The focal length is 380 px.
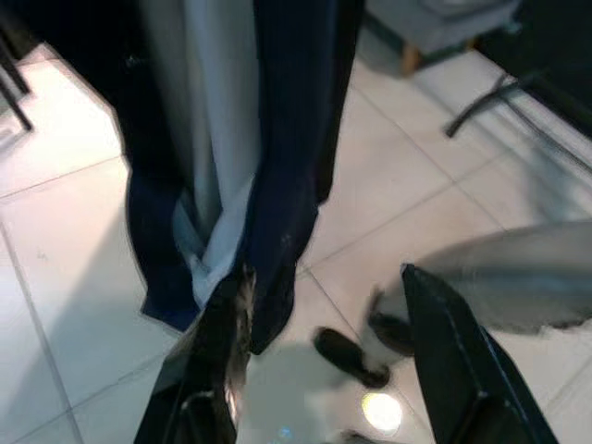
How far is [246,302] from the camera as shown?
98 mm

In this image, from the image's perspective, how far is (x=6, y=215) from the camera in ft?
2.75

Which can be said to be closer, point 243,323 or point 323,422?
point 243,323

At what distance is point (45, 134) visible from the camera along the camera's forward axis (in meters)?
0.95

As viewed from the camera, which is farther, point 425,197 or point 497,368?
point 425,197

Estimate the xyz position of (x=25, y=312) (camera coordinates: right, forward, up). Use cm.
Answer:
(-55.3, 75.2, -18.2)

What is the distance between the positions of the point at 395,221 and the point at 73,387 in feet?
2.61

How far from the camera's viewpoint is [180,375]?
0.228 feet

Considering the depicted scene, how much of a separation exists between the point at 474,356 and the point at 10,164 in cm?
111.3

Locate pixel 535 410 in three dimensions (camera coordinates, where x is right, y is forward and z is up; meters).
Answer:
(0.041, 0.065, -0.033)

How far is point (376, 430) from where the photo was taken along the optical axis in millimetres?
721

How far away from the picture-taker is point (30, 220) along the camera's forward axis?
2.763 feet

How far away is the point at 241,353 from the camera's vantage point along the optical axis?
0.09 meters

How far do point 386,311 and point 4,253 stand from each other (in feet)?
2.65

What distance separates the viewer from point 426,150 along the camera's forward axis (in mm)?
1145

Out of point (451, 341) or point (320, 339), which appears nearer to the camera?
point (451, 341)

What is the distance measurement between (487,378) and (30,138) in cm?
114.7
